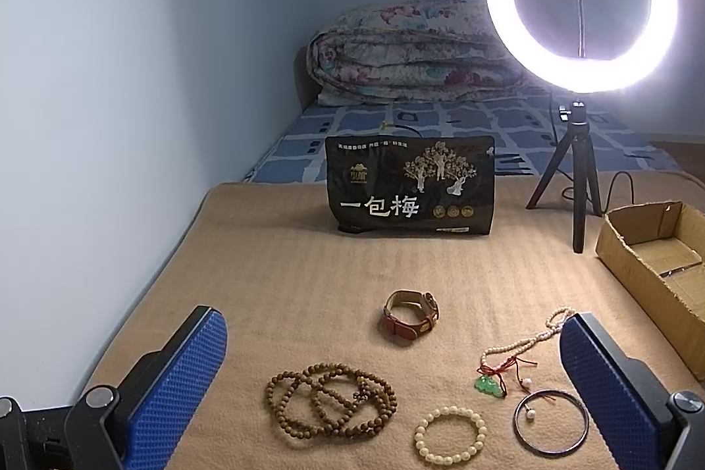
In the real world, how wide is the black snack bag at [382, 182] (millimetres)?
The black snack bag at [382, 182]: about 130 millimetres.
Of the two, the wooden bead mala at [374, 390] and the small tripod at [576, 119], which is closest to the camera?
Looks like the wooden bead mala.
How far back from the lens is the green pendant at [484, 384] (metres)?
Approximately 0.344 metres.
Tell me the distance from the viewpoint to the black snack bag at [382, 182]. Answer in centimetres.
Depth: 56.5 centimetres.
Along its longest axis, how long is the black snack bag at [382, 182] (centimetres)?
Approximately 23.4 centimetres.
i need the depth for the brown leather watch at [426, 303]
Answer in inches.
Estimated at 17.0 inches.
